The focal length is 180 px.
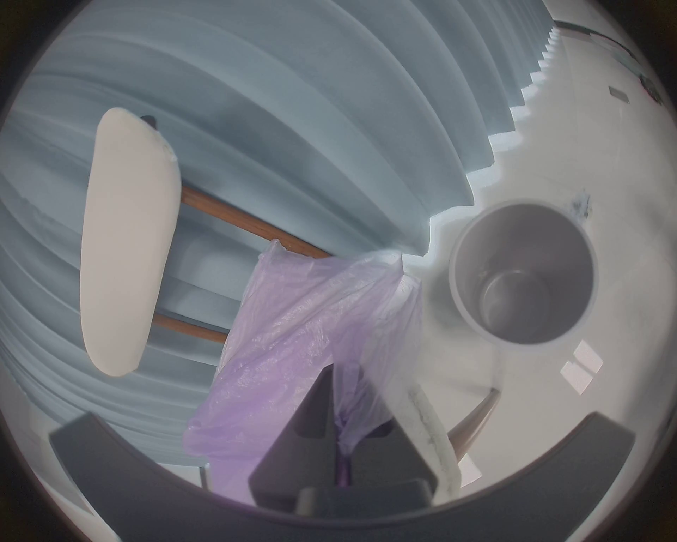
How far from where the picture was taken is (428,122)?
11.13 inches

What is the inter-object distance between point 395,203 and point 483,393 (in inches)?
19.78

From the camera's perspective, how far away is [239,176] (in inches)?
11.00

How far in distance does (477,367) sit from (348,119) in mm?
638

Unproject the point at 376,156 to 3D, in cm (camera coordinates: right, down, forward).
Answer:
(8.8, -26.7, 37.5)

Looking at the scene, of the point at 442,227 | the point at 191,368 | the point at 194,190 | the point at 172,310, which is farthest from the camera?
the point at 442,227

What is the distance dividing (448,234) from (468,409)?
50.0cm

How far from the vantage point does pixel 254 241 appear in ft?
1.342

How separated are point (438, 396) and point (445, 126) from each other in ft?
2.352

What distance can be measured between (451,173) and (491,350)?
44.4 centimetres

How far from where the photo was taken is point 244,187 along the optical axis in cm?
28.3

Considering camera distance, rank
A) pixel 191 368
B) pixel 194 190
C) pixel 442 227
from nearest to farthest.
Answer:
pixel 194 190 → pixel 191 368 → pixel 442 227

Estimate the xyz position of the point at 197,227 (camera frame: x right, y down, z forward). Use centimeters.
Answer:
(-31.0, -9.6, 33.2)

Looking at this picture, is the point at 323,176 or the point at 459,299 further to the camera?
the point at 323,176

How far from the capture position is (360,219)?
480mm

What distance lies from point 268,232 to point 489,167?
678 millimetres

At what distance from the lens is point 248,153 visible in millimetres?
310

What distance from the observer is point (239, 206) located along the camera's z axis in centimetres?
28.5

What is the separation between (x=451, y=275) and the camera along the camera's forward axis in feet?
0.857

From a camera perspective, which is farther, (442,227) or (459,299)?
(442,227)

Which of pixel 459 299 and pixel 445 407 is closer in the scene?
pixel 459 299

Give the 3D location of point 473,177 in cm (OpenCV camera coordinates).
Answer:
(45.6, -31.9, 49.0)

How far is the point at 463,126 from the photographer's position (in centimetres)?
35.2
